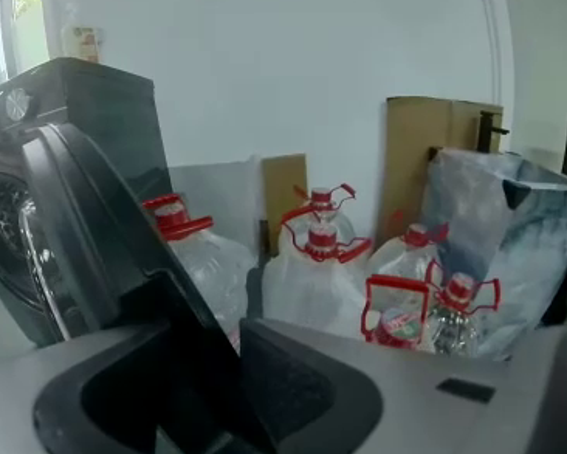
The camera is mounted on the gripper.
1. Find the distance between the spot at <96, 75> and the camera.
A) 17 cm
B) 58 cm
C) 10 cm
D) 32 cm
D) 32 cm
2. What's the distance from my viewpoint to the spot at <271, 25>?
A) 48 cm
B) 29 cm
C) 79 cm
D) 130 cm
C) 79 cm
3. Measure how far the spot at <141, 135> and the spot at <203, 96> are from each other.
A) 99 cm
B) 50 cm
B) 50 cm
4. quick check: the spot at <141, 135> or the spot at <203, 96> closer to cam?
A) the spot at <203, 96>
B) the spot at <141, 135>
B) the spot at <141, 135>
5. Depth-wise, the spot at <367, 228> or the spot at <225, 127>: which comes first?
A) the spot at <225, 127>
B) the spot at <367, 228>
A) the spot at <225, 127>
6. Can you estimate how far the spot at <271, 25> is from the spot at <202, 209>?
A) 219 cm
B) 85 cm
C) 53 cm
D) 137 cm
B) 85 cm
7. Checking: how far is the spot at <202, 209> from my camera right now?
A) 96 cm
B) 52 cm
A) 96 cm
